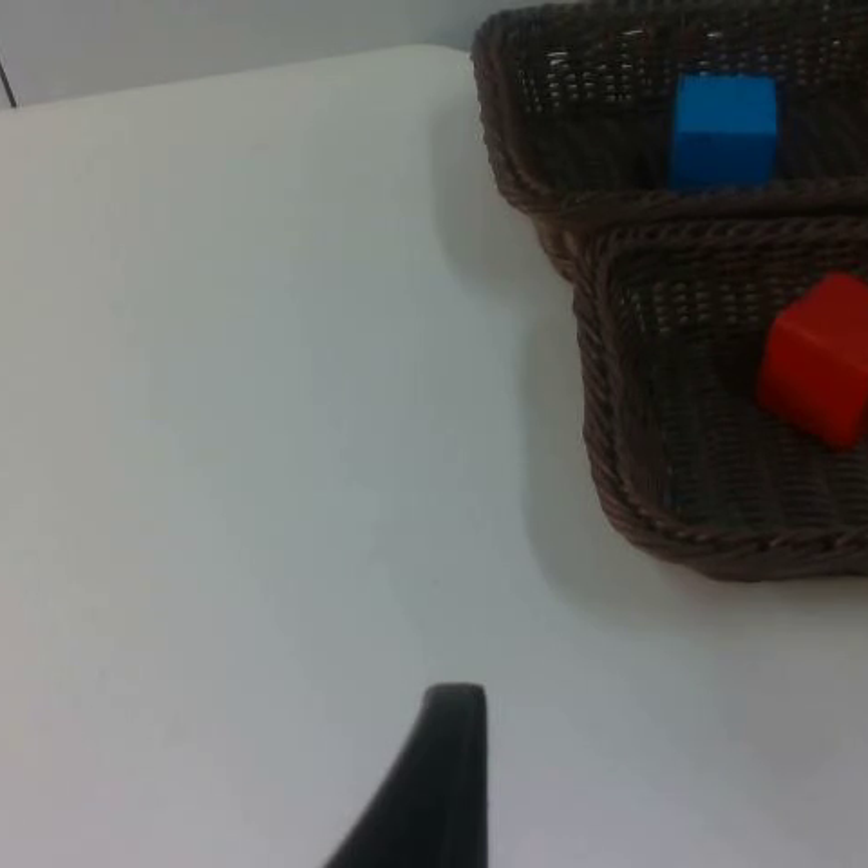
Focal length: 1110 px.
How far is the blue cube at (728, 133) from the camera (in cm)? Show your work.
True size ≈ 5.1 cm
Endpoints: (673, 133), (776, 133)
Size in pixels = 776 - 673 = 103 px
Depth = focal length * true size / size in pixels = 1110 * 5.1 / 103 = 55.0 cm
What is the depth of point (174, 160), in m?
0.670
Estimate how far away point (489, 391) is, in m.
0.541
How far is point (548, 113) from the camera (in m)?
0.659
